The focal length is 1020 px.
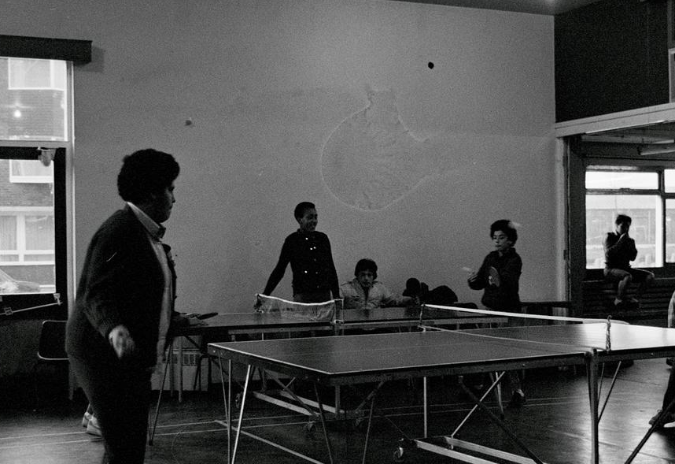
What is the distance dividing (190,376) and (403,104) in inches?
130

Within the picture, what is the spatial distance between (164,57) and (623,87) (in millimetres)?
4255

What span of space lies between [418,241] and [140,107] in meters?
2.95

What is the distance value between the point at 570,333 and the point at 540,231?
534cm

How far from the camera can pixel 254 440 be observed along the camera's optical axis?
21.2 feet

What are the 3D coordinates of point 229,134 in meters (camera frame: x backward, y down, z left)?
(-9.18, -0.87, 0.97)

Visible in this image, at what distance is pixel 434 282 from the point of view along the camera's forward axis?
10.0 meters

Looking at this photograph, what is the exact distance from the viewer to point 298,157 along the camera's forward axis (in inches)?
372

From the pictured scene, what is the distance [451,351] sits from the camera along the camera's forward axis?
4538mm

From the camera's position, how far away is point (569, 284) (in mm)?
10507

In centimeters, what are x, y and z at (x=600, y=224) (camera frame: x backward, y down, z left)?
(-1343, -11, -351)

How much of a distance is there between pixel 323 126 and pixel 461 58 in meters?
1.64

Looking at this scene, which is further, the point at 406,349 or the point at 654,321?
the point at 654,321

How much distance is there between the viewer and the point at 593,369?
434cm

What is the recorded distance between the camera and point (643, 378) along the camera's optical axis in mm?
9198

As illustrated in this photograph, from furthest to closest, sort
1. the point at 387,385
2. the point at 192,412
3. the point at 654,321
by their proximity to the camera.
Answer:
the point at 654,321 > the point at 387,385 > the point at 192,412

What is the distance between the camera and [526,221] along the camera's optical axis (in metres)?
10.4

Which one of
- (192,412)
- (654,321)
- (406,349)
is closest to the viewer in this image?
(406,349)

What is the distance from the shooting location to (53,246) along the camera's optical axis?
347 inches

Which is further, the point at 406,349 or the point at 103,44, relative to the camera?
the point at 103,44

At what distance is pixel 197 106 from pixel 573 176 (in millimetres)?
4002

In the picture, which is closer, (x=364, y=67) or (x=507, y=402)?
(x=507, y=402)

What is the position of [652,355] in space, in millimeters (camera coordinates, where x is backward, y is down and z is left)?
(-4389, 541, -1381)
